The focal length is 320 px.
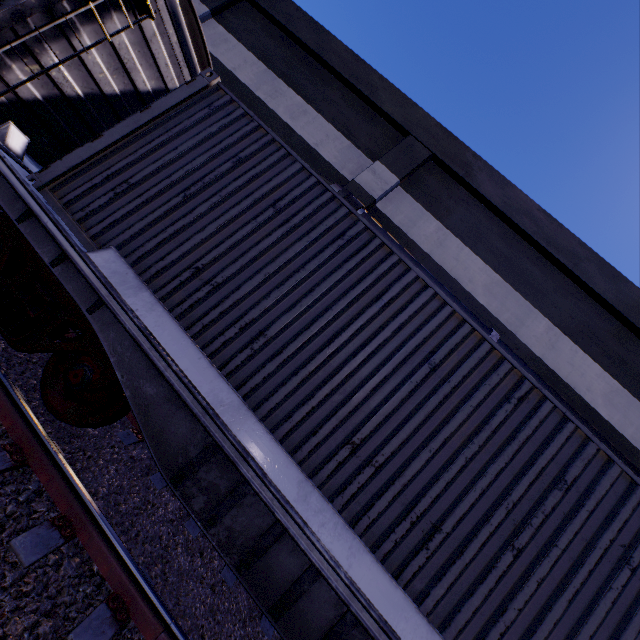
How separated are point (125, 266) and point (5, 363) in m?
1.77

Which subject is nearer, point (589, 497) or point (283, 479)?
point (283, 479)

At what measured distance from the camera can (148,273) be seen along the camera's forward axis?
3533 millimetres

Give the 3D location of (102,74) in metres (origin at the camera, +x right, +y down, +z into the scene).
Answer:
(-3.51, -3.96, 5.16)

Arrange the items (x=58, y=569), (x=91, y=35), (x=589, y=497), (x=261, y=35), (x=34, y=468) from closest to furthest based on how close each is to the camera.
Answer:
(x=58, y=569)
(x=34, y=468)
(x=589, y=497)
(x=91, y=35)
(x=261, y=35)

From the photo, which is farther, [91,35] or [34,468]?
[91,35]

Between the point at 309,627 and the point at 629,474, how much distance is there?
3.36 metres

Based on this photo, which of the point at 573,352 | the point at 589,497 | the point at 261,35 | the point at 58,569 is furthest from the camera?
the point at 261,35

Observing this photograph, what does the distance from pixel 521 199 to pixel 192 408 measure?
10469 millimetres

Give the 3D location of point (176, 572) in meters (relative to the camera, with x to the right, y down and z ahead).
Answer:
(-1.54, 2.71, 3.43)

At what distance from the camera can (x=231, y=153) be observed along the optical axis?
403 centimetres

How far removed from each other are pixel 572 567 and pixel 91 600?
4140mm

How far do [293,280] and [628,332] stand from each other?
10.1m

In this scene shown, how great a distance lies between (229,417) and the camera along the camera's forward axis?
3023 mm

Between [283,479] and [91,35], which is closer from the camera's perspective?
[283,479]

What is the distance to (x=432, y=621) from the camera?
282cm

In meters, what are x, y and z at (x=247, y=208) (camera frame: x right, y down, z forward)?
(-0.86, -1.33, 3.81)

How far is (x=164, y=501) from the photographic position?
4.21 metres

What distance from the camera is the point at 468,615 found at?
2.82m

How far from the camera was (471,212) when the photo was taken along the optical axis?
9.47 metres

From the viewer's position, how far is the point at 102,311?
10.9ft

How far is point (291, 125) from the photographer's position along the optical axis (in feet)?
32.9

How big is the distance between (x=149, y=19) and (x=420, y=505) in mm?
7730
